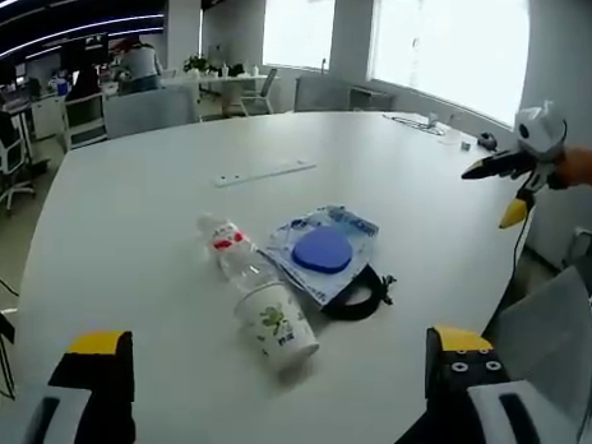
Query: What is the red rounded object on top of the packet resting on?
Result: The rounded object on top of the packet is blue, not red, and it rests on a blue and white packet.
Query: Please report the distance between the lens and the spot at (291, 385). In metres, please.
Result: 0.249 m.
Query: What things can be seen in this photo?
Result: A paper cup, a clear bottle, a blue and white packet, a blue rounded object, a black loop, a white strip, a large table, chairs, windows and parts of robotic grippers.
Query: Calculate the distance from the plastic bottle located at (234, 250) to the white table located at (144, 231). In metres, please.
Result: 0.210 m.
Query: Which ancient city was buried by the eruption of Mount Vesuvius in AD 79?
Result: Pompeii was buried by the eruption, along with nearby towns such as Herculaneum.
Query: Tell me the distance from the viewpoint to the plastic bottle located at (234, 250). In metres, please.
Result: 0.347 m.
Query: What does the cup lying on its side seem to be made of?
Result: Paper
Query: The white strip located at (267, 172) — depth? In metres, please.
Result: 0.669 m.
